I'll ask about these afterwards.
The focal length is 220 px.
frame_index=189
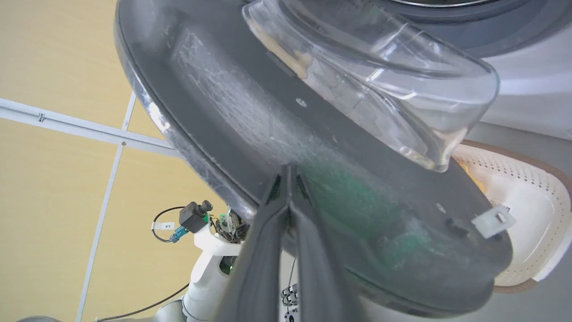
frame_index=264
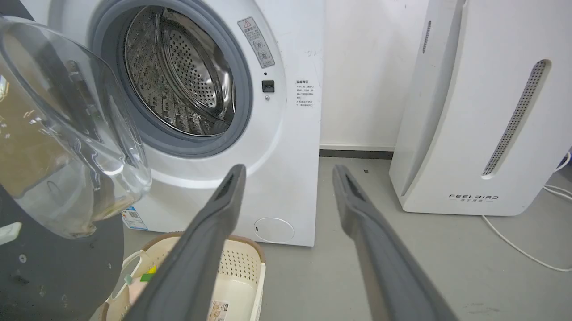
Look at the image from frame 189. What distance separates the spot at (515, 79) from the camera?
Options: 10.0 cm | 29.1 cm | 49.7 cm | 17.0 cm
29.1 cm

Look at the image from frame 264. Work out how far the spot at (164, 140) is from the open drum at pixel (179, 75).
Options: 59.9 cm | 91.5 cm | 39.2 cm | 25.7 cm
39.2 cm

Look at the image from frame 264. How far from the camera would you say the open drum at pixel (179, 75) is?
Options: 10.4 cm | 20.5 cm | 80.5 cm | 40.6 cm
80.5 cm

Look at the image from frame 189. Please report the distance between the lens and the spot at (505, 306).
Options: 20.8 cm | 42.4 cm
42.4 cm

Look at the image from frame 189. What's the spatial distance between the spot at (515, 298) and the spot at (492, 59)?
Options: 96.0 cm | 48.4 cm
48.4 cm

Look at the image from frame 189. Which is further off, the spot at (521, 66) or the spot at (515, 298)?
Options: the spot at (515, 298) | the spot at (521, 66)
the spot at (515, 298)

